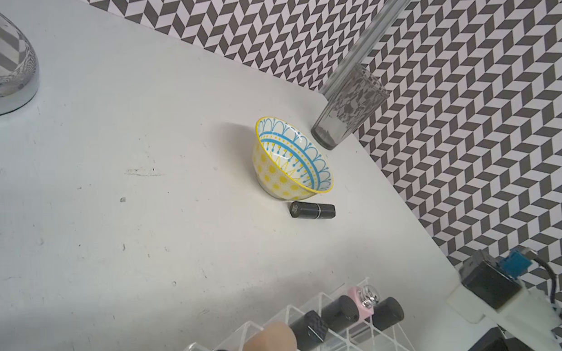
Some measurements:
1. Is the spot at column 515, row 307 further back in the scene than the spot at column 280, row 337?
Yes
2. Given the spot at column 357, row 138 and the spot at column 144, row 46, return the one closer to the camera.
The spot at column 144, row 46 is nearer.
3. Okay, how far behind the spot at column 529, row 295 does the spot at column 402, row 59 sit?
54.9 centimetres behind.
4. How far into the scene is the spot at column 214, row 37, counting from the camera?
I'd estimate 58.4 centimetres.
